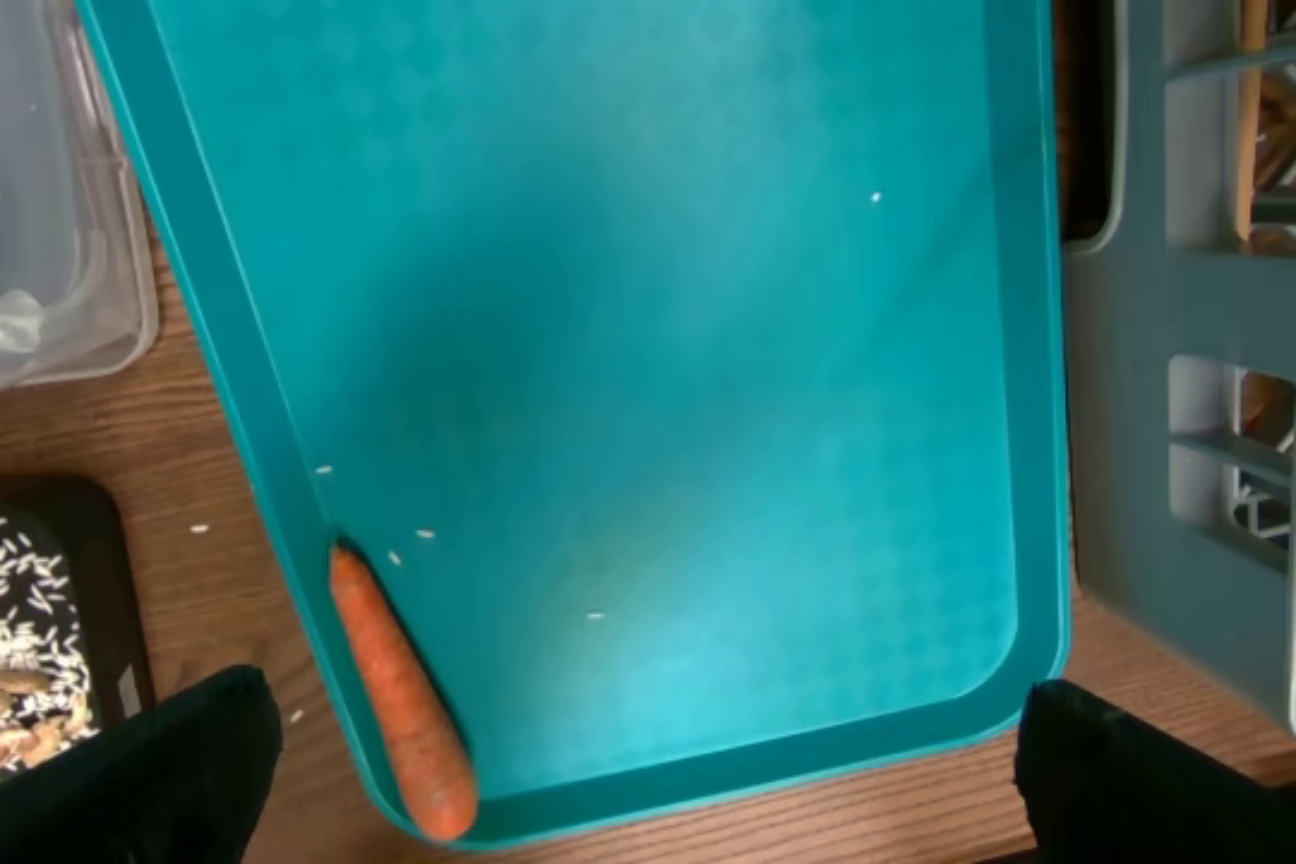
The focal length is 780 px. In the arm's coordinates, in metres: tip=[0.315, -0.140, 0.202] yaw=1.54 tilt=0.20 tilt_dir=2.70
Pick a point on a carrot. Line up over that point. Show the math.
Carrot: at (433, 766)
Going straight down, the gripper lands at: (604, 377)
Offset right in the image ≈ -0.068 m
Offset up in the image ≈ -0.150 m
Image right, in the arm's axes = (cos(yaw), sin(yaw)) = (cos(1.54), sin(1.54)) = (0.031, 1.000)
Image up, in the arm's axes = (-sin(yaw), cos(yaw)) = (-1.000, 0.031)
Move = offset right × image right + offset up × image up = -0.068 × (0.031, 1.000) + (-0.150) × (-1.000, 0.031) = (0.148, -0.073) m
Goal = tip + move = (0.315, -0.140) + (0.148, -0.073) = (0.463, -0.213) m
Length of the move = √(0.148² + (-0.073)²) = 0.165 m
Lined up before moving (within 0.02 m)? 0.165 ≥ 0.02, so no
